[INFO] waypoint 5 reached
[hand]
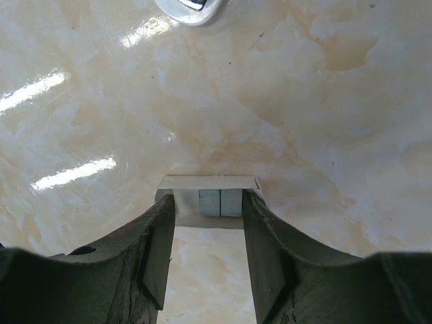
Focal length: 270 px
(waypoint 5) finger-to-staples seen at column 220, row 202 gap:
7 mm
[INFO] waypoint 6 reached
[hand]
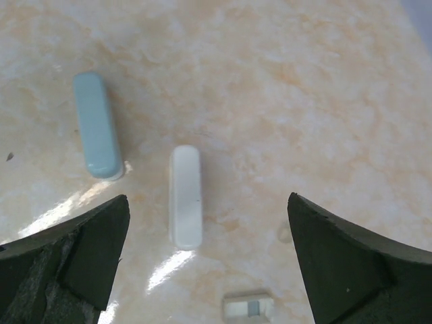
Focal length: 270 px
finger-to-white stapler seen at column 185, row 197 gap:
111 mm
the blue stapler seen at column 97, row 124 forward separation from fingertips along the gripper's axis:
103 mm
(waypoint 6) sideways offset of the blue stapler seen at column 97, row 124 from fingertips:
Left by 104 mm
